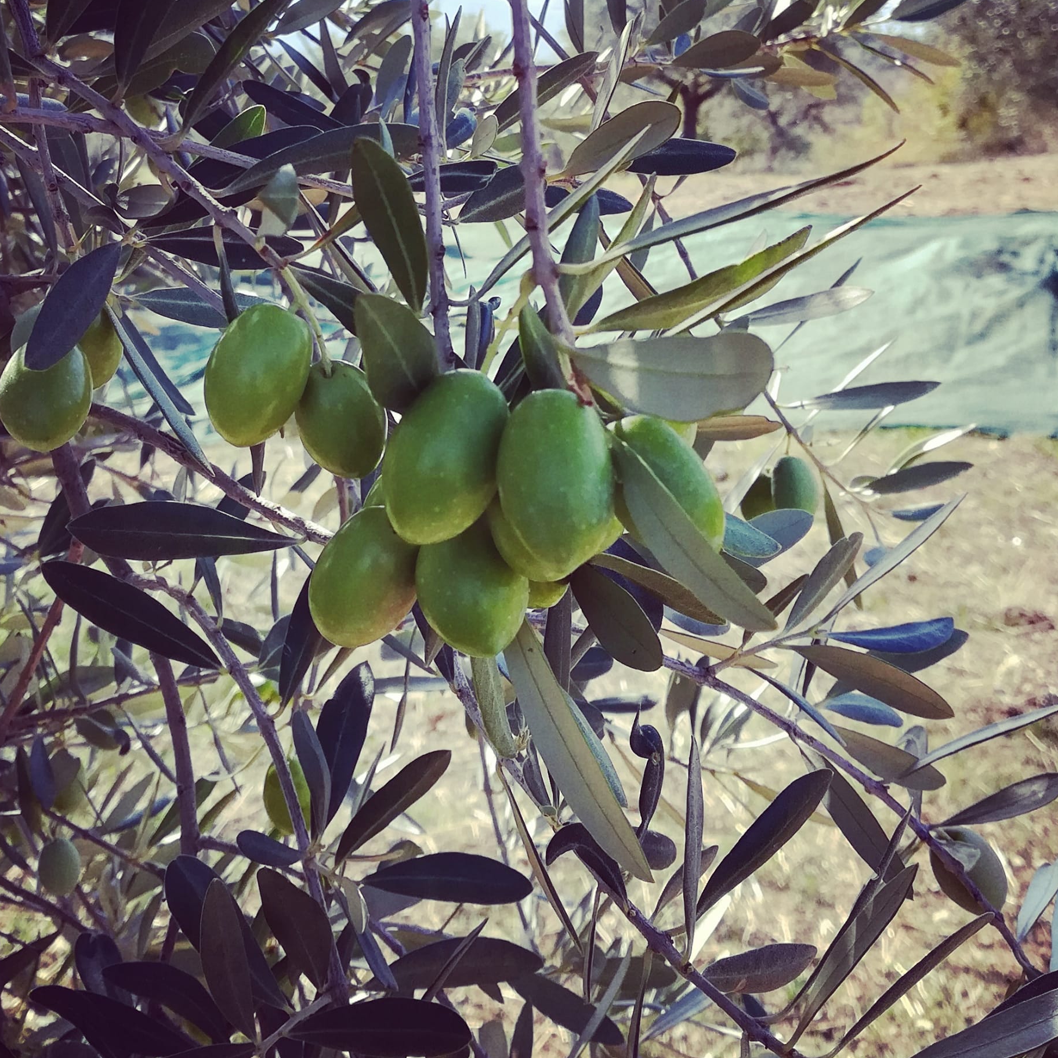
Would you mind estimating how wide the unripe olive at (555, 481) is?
Around 1.5 cm

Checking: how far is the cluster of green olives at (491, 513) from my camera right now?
Around 18.0 cm

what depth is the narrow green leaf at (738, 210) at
Around 16.6 cm

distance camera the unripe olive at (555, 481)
Around 15.9 cm

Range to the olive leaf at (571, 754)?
Around 18.6 cm

